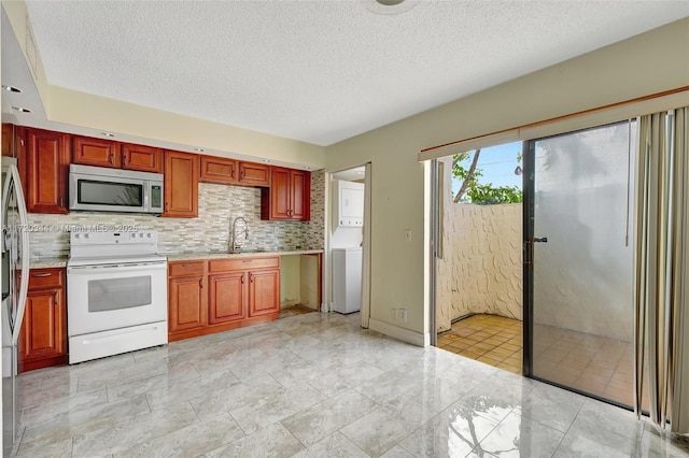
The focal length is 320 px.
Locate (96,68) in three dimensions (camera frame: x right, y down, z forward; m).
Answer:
(-1.95, -1.26, 2.47)

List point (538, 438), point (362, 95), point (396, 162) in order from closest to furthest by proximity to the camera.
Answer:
1. point (538, 438)
2. point (362, 95)
3. point (396, 162)

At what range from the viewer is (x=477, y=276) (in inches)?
183

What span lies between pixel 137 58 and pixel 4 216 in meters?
1.43

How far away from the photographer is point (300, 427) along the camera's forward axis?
198cm

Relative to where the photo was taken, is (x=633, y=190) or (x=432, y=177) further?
(x=432, y=177)

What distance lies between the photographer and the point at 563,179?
2469 millimetres

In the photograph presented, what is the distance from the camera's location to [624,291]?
86.1 inches

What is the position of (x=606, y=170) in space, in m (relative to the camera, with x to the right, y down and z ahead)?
(1.88, -0.42, 2.27)

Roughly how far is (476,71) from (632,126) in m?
1.11

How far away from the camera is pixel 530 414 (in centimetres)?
211

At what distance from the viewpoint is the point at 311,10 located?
1801mm

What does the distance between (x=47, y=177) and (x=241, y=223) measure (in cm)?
211

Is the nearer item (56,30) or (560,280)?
(56,30)

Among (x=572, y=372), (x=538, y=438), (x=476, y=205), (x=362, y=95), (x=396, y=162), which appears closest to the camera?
(x=538, y=438)

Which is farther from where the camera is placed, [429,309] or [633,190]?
[429,309]

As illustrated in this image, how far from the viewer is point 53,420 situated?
6.69ft

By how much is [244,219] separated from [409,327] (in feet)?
9.00

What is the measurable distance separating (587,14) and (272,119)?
2.86 metres

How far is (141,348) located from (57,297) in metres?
0.89

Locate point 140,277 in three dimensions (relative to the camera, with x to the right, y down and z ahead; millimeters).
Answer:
(-2086, 501, 3223)

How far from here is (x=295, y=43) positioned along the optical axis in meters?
2.12

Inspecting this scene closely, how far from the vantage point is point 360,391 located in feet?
7.90
